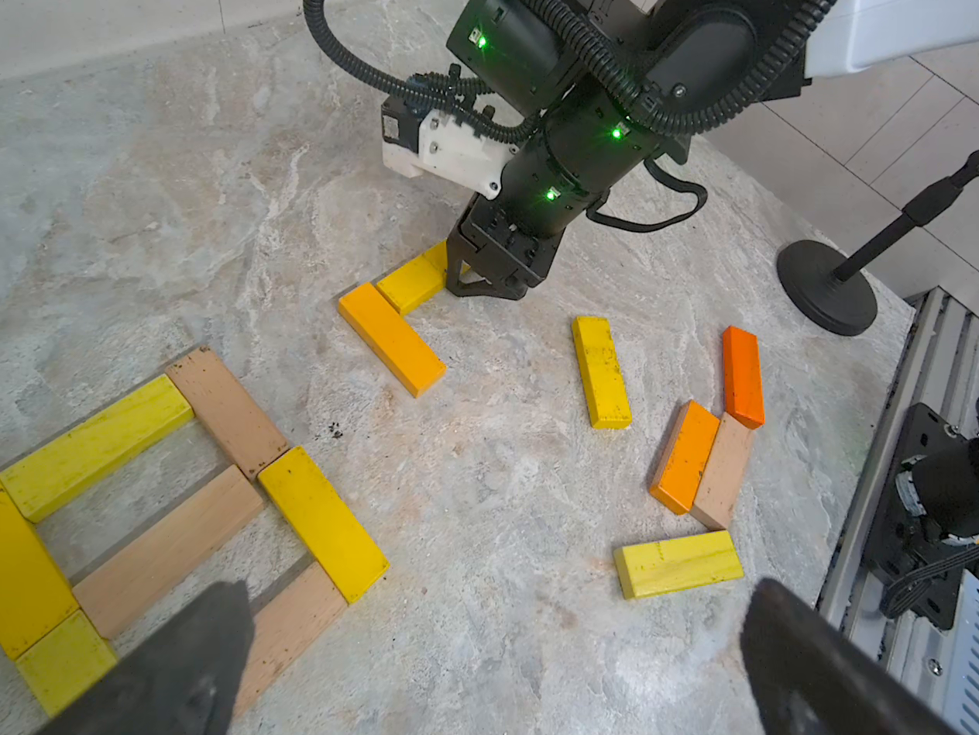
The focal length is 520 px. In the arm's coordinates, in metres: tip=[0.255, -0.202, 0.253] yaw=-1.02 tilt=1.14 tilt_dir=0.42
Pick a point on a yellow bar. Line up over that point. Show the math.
Yellow bar: at (8, 571)
Where the gripper would land: (376, 682)
Offset right in the image ≈ -0.184 m
Offset up in the image ≈ 0.038 m
Image right, in the arm's axes = (cos(yaw), sin(yaw)) = (cos(-1.02), sin(-1.02)) = (0.523, -0.852)
Image up, in the arm's axes = (-sin(yaw), cos(yaw)) = (0.852, 0.523)
Move = offset right × image right + offset up × image up = -0.184 × (0.523, -0.852) + 0.038 × (0.852, 0.523) = (-0.064, 0.177) m
Goal = tip + move = (0.255, -0.202) + (-0.064, 0.177) = (0.191, -0.025) m
Length of the move = √((-0.064)² + 0.177²) = 0.188 m
Lined up before moving (within 0.02 m)? 0.188 ≥ 0.02, so no
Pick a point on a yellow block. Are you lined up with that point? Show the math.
Yellow block: at (293, 481)
Where the gripper would land: (376, 682)
Offset right in the image ≈ -0.063 m
Offset up in the image ≈ 0.091 m
Image right, in the arm's axes = (cos(yaw), sin(yaw)) = (cos(-1.02), sin(-1.02)) = (0.523, -0.852)
Image up, in the arm's axes = (-sin(yaw), cos(yaw)) = (0.852, 0.523)
Move = offset right × image right + offset up × image up = -0.063 × (0.523, -0.852) + 0.091 × (0.852, 0.523) = (0.045, 0.101) m
Goal = tip + move = (0.255, -0.202) + (0.045, 0.101) = (0.300, -0.101) m
Length of the move = √(0.045² + 0.101²) = 0.111 m
Lined up (within 0.02 m)? 0.111 ≥ 0.02, so no
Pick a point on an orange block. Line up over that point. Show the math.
Orange block: at (690, 442)
Where the gripper would land: (376, 682)
Offset right in the image ≈ 0.221 m
Offset up in the image ≈ 0.146 m
Image right, in the arm's axes = (cos(yaw), sin(yaw)) = (cos(-1.02), sin(-1.02)) = (0.523, -0.852)
Image up, in the arm's axes = (-sin(yaw), cos(yaw)) = (0.852, 0.523)
Move = offset right × image right + offset up × image up = 0.221 × (0.523, -0.852) + 0.146 × (0.852, 0.523) = (0.240, -0.112) m
Goal = tip + move = (0.255, -0.202) + (0.240, -0.112) = (0.495, -0.314) m
Length of the move = √(0.240² + (-0.112)²) = 0.265 m
Lined up before moving (within 0.02 m)? 0.265 ≥ 0.02, so no
